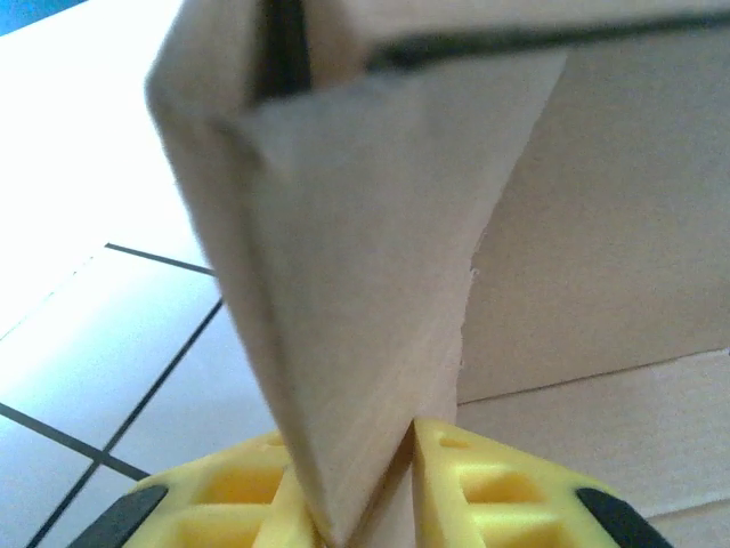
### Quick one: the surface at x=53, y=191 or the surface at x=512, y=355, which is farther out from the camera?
The surface at x=53, y=191.

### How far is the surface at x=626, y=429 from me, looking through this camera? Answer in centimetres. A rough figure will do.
Roughly 16 centimeters.

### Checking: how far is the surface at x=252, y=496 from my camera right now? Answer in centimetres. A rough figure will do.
Roughly 7 centimeters.

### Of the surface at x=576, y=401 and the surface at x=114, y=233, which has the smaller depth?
The surface at x=576, y=401.

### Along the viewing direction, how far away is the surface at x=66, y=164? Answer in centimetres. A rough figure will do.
Roughly 24 centimeters.

